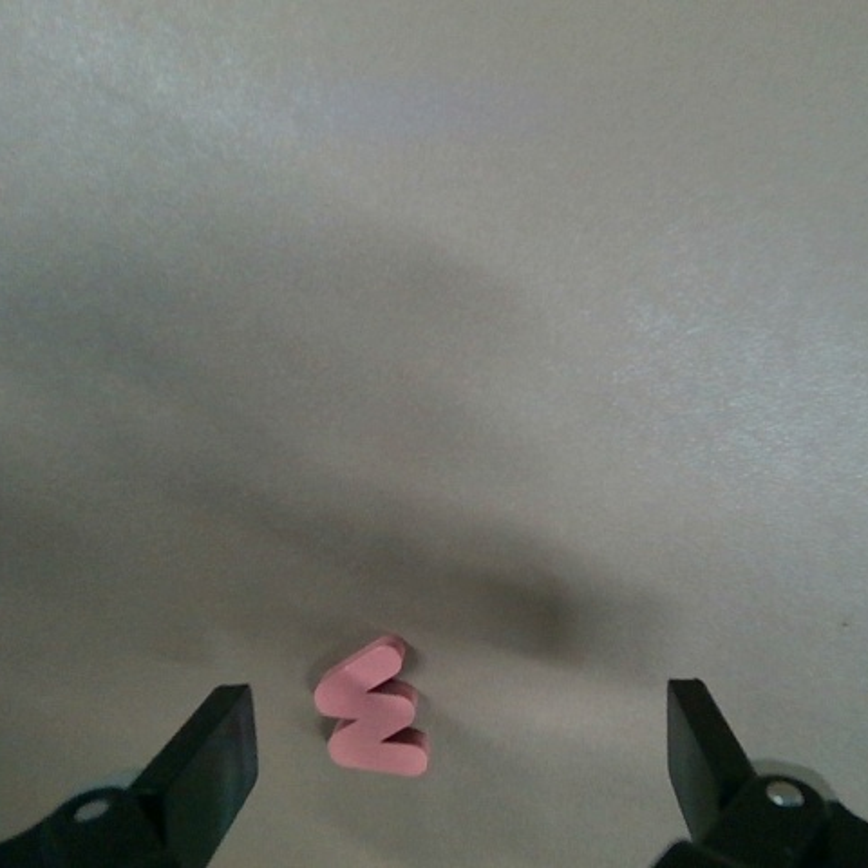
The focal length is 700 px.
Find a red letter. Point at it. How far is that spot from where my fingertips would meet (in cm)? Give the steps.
Where the fingertips would meet: at (462, 691), depth ~ 16.4 cm
Red letter: at (375, 711), depth ~ 17.9 cm
Ahead = object depth - fingertip depth = 17.9 - 16.4 = 1.5 cm
Right of the fingertips ~ -2.3 cm
Down from the fingertips ~ 1.1 cm
Straight-line distance = sqrt(ahead**2 + right**2 + down**2) = sqrt(1.5**2 + (-2.3)**2 + 1.1**2) = 3.0 cm
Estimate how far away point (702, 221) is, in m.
0.170
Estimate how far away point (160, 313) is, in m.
0.171
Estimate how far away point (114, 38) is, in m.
0.163
